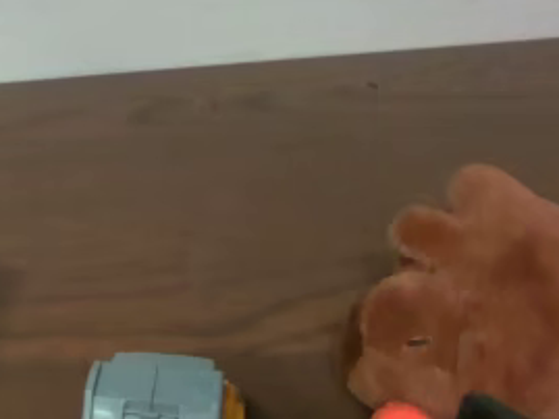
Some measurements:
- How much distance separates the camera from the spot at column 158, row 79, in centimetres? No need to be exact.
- It's roughly 59 centimetres from the lens.
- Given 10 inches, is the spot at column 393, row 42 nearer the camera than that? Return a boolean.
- false
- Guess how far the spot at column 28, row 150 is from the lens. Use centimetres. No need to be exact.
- The camera is 48 centimetres from the spot at column 28, row 150.
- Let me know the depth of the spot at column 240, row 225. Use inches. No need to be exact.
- I'd estimate 16 inches.
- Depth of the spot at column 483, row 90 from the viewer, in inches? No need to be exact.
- That's 23 inches.
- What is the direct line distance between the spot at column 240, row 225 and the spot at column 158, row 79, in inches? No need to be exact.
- ~9 inches
